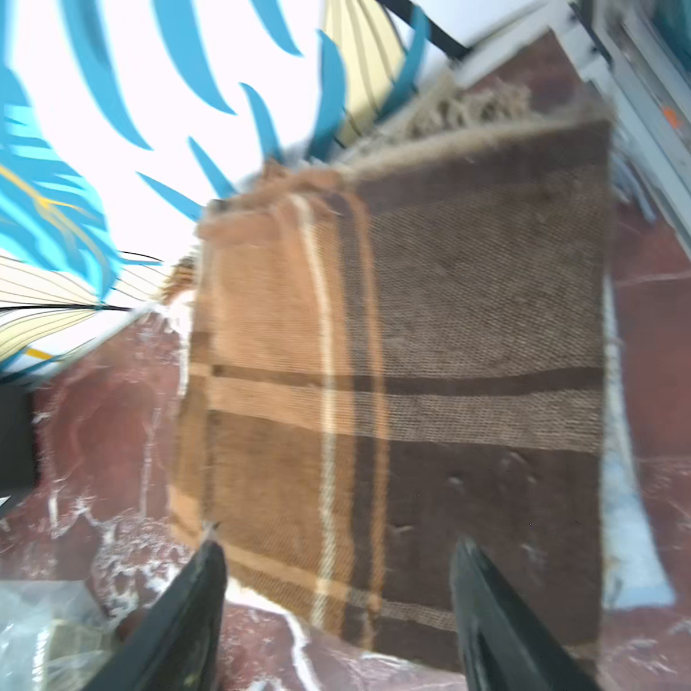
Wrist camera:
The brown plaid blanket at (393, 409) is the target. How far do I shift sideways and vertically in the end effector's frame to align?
right 28 millimetres and down 31 millimetres
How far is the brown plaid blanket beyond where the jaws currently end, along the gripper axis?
102 millimetres
